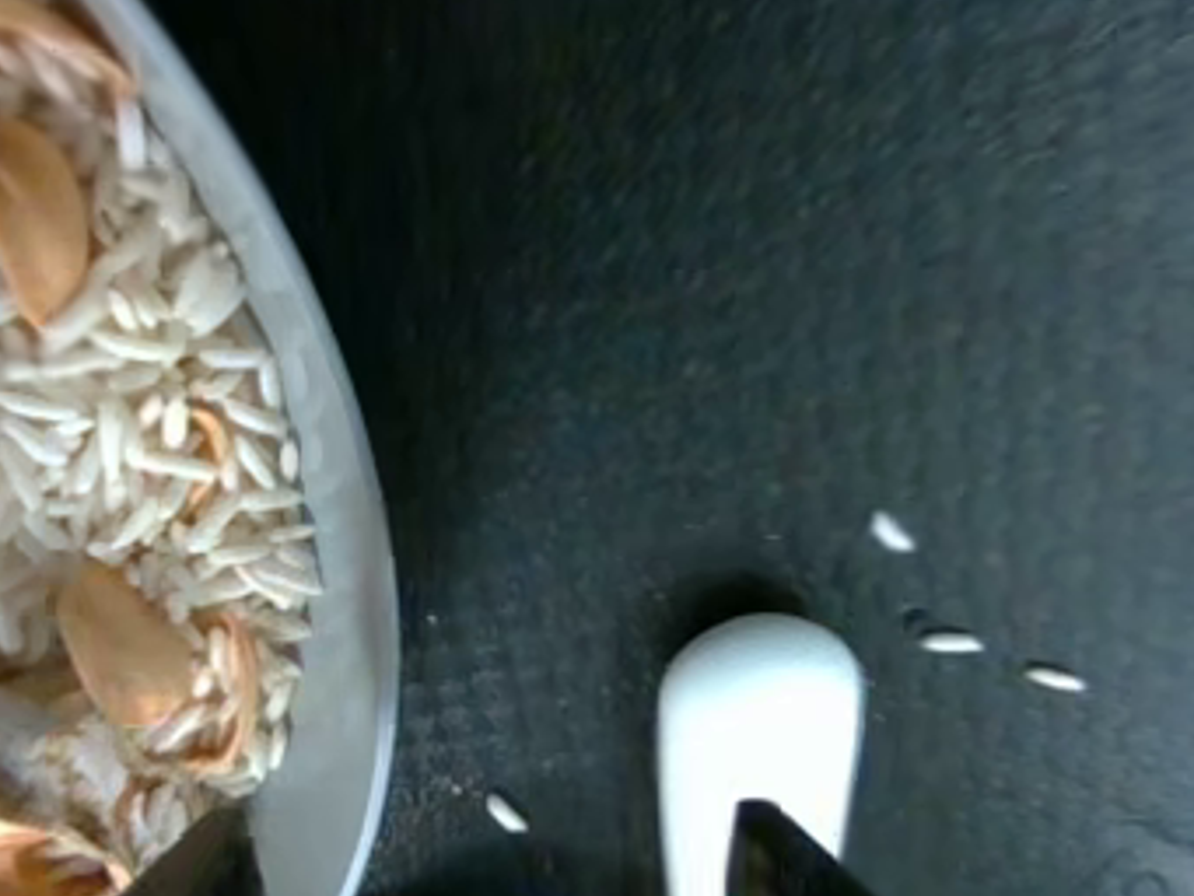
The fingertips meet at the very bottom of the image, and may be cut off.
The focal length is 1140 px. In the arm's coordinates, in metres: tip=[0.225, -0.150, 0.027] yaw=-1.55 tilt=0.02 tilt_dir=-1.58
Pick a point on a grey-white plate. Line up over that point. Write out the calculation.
Grey-white plate: pixel (334, 495)
Where the gripper would land: (488, 624)
Gap right in the image ≈ -0.015 m
Gap up in the image ≈ 0.023 m
Image right, in the arm's axes = (cos(yaw), sin(yaw)) = (cos(-1.55), sin(-1.55)) = (0.021, -1.000)
Image up, in the arm's axes = (-sin(yaw), cos(yaw)) = (1.000, 0.021)
Move = gap right × image right + gap up × image up = -0.015 × (0.021, -1.000) + 0.023 × (1.000, 0.021) = (0.023, 0.015) m
Goal = tip + move = (0.225, -0.150) + (0.023, 0.015) = (0.248, -0.135) m
Distance to move = √(0.023² + 0.015²) = 0.027 m
Already lined up (within 0.02 m)? 0.027 ≥ 0.02, so no
